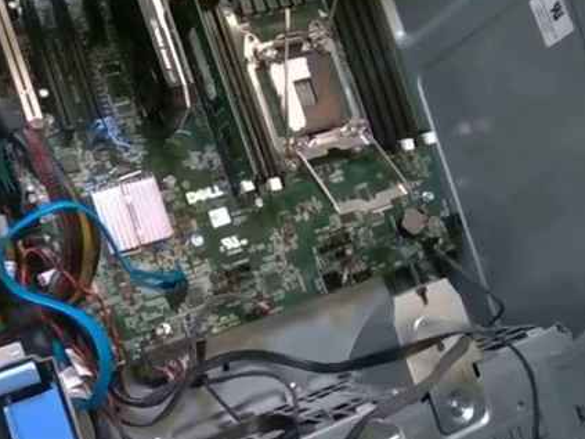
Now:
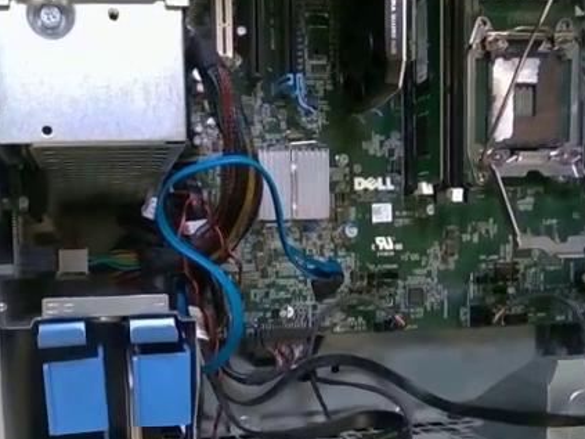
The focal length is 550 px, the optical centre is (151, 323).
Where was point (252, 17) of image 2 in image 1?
[50, 79]
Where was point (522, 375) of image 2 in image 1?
[373, 321]
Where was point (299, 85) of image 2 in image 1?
[110, 127]
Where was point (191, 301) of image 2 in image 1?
[65, 344]
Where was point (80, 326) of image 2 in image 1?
out of view
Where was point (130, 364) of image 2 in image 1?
[6, 417]
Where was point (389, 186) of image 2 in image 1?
[218, 192]
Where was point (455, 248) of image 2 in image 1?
[292, 229]
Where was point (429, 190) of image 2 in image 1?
[251, 186]
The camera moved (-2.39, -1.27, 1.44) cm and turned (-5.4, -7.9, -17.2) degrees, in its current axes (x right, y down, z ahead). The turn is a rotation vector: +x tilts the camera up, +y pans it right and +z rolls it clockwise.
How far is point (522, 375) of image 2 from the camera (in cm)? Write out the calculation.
Same point in image 1: (373, 321)
Lens distortion: small
Corrected for the turn = (373, 321) rotated by (5.4, 7.9, 17.2) degrees = (463, 350)
Disparity in x = 463 − 522 = -59 px
Pixels from centre = 463 − 151 = 312 px
Depth = (focal length × move right − pixels from centre × move ahead) ÷ disparity = (550 × (-2.39) − 312 × 1.44) ÷ (-59) = (-1314.5 − 449.28) ÷ (-59) = -1763.78 ÷ (-59) = 29.9 cm
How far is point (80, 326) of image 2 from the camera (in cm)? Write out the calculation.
Same point in image 1: out of view, so can't triangulate
Depth by eye ≈ 19.1 cm
